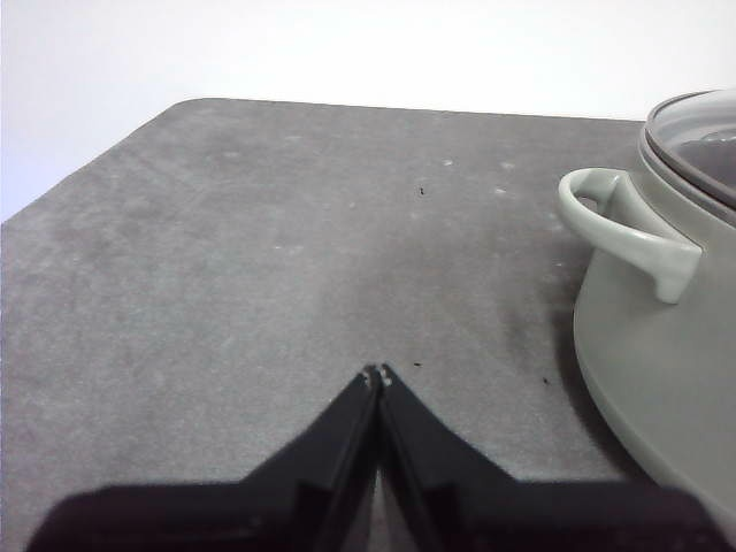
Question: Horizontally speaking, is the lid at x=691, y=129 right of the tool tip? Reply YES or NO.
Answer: YES

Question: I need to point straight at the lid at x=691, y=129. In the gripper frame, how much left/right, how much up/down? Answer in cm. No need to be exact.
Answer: right by 17 cm, up by 5 cm

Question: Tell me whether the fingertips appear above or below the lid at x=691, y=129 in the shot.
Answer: below

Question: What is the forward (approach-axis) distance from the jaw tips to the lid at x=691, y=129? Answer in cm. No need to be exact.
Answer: ~17 cm

